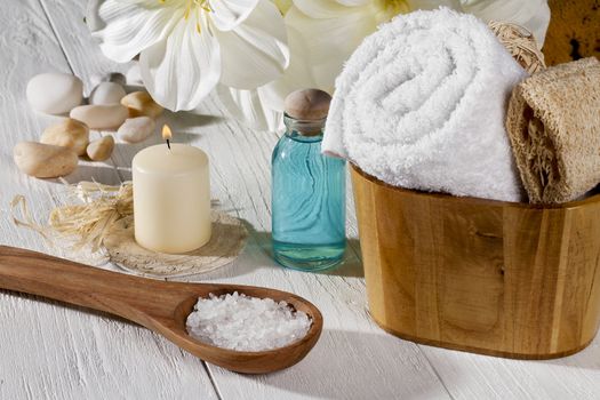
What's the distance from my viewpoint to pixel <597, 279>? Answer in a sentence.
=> It's 40.1 in away.
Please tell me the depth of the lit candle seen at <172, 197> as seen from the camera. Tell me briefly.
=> 44.3 in from the camera.
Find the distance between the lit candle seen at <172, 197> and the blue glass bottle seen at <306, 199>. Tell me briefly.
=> Just about 3.5 in.
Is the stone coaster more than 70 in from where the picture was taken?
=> nope
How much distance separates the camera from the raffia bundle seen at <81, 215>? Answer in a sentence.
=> It's roughly 45.9 in from the lens.
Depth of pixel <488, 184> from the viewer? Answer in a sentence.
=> It's about 38.8 in away.
